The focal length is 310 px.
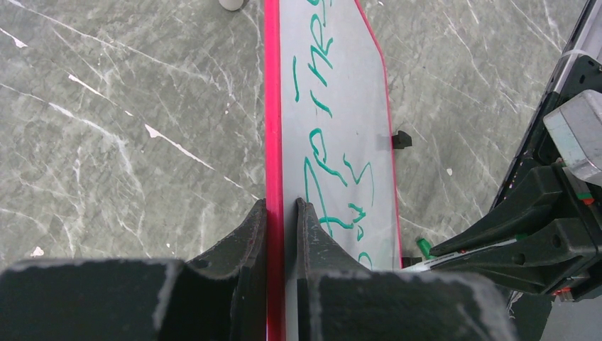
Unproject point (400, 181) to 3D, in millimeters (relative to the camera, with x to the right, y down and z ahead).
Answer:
(131, 12, 399)

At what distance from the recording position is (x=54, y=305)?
0.032m

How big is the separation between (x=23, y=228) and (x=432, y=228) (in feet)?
1.569

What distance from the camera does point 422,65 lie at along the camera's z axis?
436mm

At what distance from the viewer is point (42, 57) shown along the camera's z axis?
368mm

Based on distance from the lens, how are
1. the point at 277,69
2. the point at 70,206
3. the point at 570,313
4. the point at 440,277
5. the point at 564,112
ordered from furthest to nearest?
the point at 570,313, the point at 70,206, the point at 564,112, the point at 277,69, the point at 440,277

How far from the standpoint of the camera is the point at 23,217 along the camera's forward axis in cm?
33.3

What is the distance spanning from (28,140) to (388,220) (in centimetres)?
41.5

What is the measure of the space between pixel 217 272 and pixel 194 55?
385 mm

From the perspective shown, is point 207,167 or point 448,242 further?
point 207,167

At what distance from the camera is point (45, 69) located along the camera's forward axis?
14.39 inches

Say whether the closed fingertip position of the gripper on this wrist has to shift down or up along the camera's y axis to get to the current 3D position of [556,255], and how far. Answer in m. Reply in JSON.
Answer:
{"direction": "down", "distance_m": 0.032}

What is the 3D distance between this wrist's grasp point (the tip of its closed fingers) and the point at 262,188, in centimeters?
22.8

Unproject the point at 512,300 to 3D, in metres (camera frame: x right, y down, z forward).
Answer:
(0.268, 0.162, 0.383)

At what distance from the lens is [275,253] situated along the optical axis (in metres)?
0.120

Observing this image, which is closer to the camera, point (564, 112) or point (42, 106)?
point (564, 112)

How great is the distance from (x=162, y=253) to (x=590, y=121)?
1.231 ft

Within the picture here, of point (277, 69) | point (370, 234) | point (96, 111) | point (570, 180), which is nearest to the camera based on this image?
point (277, 69)

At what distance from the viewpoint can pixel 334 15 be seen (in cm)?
22.6

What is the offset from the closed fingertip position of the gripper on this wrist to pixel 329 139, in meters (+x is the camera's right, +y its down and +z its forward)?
(0.024, -0.038, 0.041)

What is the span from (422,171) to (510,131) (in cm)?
15.4

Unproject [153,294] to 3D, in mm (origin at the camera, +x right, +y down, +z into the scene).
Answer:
(-17, 14, 35)

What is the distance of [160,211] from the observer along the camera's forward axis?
0.353 m

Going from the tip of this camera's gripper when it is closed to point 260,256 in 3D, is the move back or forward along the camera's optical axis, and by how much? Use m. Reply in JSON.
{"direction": "back", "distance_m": 0.053}

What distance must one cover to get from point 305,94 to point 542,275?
222 mm

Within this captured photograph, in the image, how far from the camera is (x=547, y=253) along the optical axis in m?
0.187

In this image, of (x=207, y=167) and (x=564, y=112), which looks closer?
(x=564, y=112)
